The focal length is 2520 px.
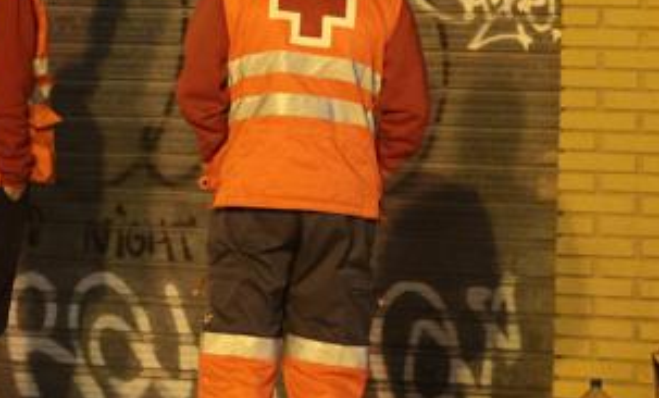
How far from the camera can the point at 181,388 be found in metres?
10.4

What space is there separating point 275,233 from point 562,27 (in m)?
2.60

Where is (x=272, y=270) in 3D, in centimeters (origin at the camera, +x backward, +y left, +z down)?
(-771, 17, 22)

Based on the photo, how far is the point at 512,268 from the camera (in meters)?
10.1

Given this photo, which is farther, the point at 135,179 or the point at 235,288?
the point at 135,179

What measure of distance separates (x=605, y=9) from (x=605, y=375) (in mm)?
1427

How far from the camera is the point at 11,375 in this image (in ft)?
34.6

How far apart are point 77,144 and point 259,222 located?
296 cm

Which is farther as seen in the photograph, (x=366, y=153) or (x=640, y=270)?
(x=640, y=270)

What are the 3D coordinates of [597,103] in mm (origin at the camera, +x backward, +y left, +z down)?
(-9849, -1047, -374)

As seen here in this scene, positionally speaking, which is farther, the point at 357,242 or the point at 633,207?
the point at 633,207

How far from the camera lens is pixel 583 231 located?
9864 millimetres

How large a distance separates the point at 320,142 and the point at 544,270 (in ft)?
8.28

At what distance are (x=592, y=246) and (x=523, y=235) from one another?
332 mm

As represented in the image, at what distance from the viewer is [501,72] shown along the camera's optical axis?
33.1 feet

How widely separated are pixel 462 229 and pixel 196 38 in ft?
8.44

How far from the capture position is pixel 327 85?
7.74 metres

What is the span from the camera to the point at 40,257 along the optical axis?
10.6m

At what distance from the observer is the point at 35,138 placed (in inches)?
355

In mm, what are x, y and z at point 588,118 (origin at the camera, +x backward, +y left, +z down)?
(-9858, -1013, -315)

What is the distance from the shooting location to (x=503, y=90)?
33.1 ft
